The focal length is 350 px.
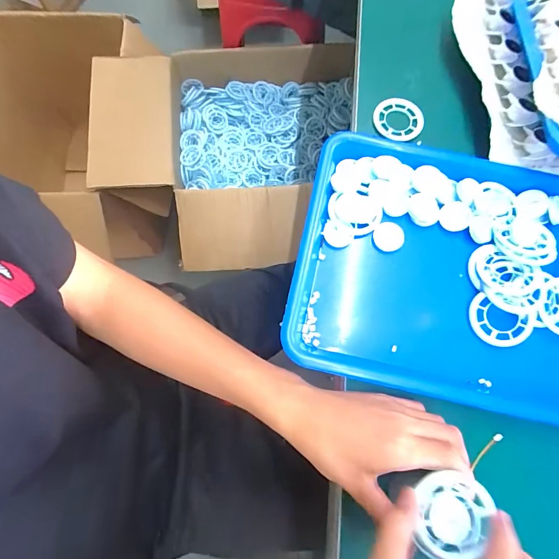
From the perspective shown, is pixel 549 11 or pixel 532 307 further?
pixel 549 11

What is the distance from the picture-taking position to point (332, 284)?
0.356 m

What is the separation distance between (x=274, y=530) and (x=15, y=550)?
1.236ft

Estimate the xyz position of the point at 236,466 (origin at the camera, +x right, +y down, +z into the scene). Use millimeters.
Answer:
(-64, 279, 517)

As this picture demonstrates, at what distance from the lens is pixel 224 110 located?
0.911 m

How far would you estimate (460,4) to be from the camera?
1.368 ft

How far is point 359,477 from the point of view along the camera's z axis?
269 mm

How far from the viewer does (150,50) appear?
82.7 centimetres

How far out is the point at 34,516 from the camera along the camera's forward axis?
0.753 ft

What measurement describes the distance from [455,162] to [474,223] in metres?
0.069

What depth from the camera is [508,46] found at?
401 mm

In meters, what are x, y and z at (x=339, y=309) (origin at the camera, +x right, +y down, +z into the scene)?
(0.061, 0.030, 0.350)

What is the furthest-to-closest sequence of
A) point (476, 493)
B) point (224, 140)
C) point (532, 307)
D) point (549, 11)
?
1. point (224, 140)
2. point (549, 11)
3. point (532, 307)
4. point (476, 493)

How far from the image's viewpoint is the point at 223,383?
31.2cm

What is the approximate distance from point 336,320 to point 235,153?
2.273 feet

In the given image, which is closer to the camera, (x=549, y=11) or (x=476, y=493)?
(x=476, y=493)

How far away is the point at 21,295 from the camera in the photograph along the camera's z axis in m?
0.276

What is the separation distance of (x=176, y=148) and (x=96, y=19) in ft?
1.153

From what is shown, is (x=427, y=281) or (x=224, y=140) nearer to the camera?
(x=427, y=281)

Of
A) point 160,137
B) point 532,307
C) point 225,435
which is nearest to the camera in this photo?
point 532,307

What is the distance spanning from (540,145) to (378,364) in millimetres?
285

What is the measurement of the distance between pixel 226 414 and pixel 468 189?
446mm

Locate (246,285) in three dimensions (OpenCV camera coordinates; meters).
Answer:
(-0.056, 0.010, 0.592)
